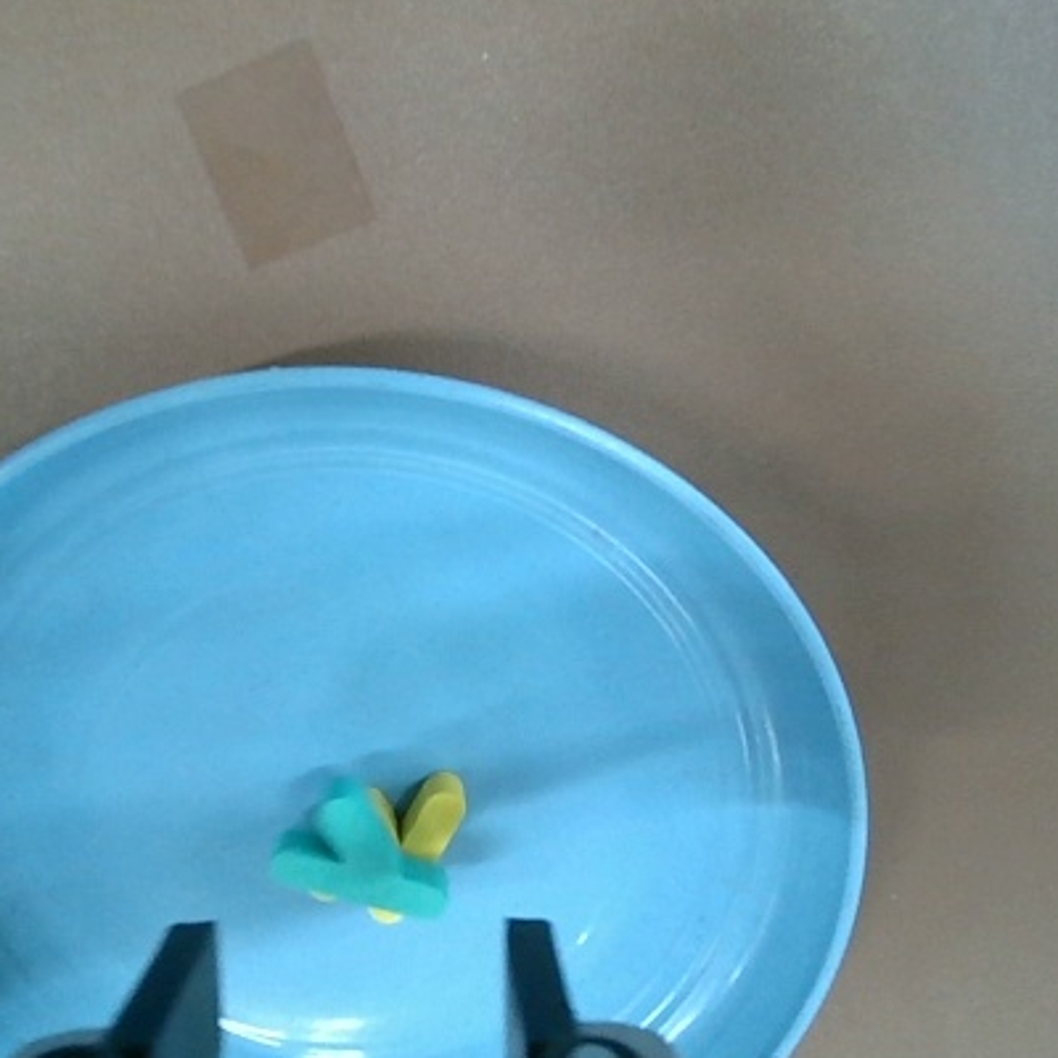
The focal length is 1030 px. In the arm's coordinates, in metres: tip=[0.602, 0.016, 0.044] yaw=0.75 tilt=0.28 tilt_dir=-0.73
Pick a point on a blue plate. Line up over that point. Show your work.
Blue plate: at (239, 591)
Going straight down, the gripper lands at: (366, 853)
Offset right in the picture: about -0.022 m
Offset up in the picture: about 0.049 m
Picture right, in the arm's axes = (cos(yaw), sin(yaw)) = (cos(0.75), sin(0.75)) = (0.732, 0.682)
Picture up, in the arm's axes = (-sin(yaw), cos(yaw)) = (-0.682, 0.732)
Move = offset right * picture right + offset up * picture up = -0.022 * (0.732, 0.682) + 0.049 * (-0.682, 0.732) = (-0.050, 0.021) m
New position = tip + move = (0.602, 0.016) + (-0.050, 0.021) = (0.552, 0.037) m
Length of the move = sqrt((-0.050)^2 + 0.021^2) = 0.054 m
Lined up to begin with (within 0.02 m)? 0.054 >= 0.02, so no
